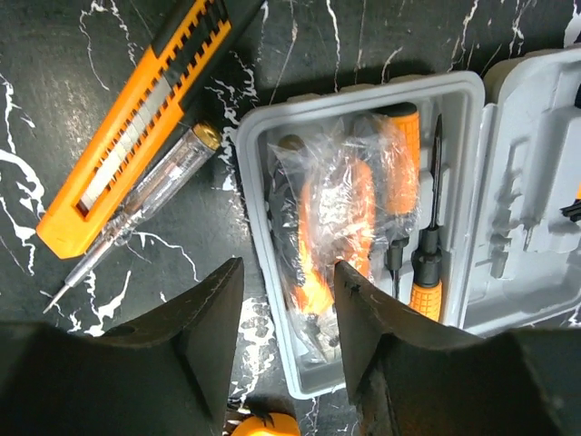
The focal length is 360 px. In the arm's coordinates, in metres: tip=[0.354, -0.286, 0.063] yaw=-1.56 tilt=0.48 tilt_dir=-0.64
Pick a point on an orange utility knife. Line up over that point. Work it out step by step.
Orange utility knife: at (135, 123)
Going straight down, the gripper lands at: (270, 233)
Error right in the image ≈ -0.052 m
Error up in the image ≈ 0.054 m
Image right, in the arm's axes = (cos(yaw), sin(yaw)) = (cos(-1.56), sin(-1.56)) = (0.011, -1.000)
Image up, in the arm's axes = (-sin(yaw), cos(yaw)) = (1.000, 0.011)
Move = error right · image right + error up · image up = -0.052 · (0.011, -1.000) + 0.054 · (1.000, 0.011) = (0.053, 0.053) m
New position = tip + move = (0.354, -0.286) + (0.053, 0.053) = (0.407, -0.233) m
Distance to move = √(0.053² + 0.053²) = 0.075 m
Already lined up (within 0.02 m)? 0.075 ≥ 0.02, so no
